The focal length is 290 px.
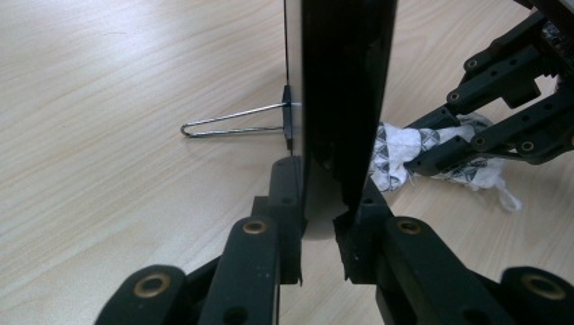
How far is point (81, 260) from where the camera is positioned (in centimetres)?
15.1

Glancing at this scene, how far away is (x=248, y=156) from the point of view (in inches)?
7.86

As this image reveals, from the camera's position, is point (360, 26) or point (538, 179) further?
point (538, 179)

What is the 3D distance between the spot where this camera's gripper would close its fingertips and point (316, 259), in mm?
77

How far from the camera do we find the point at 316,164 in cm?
6.0

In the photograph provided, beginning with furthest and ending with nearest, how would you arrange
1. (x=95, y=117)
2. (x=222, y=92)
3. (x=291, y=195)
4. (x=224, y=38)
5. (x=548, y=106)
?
(x=224, y=38), (x=222, y=92), (x=95, y=117), (x=548, y=106), (x=291, y=195)

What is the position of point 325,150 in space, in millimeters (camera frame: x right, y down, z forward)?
(8, -2, 58)

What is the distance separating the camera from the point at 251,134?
0.209 m

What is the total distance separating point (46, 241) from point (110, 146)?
0.063m

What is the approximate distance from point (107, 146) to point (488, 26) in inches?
16.49

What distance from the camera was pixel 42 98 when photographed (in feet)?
0.638

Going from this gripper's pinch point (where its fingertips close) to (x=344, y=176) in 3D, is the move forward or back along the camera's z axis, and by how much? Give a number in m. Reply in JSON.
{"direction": "back", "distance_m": 0.051}

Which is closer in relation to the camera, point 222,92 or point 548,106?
point 548,106

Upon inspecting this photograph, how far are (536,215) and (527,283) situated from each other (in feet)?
0.702

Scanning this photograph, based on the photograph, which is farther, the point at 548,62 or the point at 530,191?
the point at 530,191

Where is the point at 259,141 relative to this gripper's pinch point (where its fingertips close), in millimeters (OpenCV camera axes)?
(-29, -22, 94)

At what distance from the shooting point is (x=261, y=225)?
73mm

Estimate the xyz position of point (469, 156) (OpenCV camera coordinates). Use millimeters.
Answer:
(110, -4, 177)

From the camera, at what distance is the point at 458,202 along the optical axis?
0.211 meters

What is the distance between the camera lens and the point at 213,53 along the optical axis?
0.799 ft

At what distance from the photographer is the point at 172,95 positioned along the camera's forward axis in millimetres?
214

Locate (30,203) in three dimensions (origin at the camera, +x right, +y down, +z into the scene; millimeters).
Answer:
(-141, 22, 160)

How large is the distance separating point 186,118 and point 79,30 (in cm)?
12.2

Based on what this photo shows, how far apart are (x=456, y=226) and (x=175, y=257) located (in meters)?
0.182

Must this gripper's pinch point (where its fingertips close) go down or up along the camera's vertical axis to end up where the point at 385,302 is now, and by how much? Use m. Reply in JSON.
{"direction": "down", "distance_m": 0.027}

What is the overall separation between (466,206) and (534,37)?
0.114 m

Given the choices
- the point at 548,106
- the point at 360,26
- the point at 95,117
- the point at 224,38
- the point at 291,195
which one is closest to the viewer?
the point at 360,26
